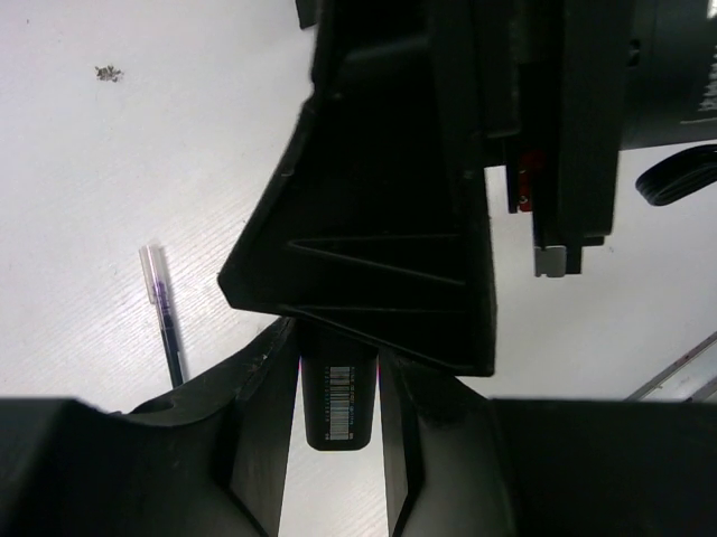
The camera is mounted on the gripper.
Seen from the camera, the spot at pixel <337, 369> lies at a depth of 140 mm.
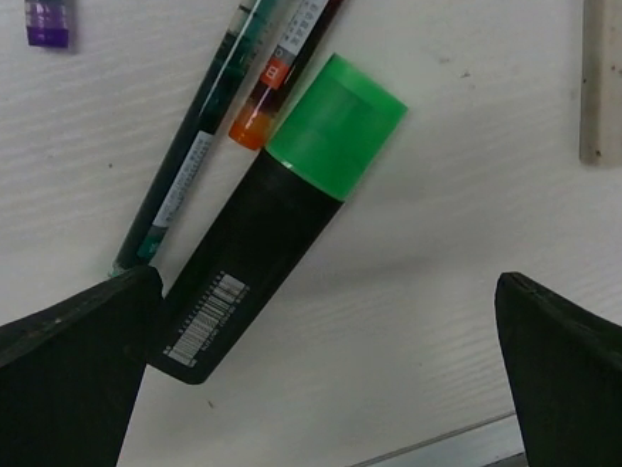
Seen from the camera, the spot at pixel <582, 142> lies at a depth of 167 mm.
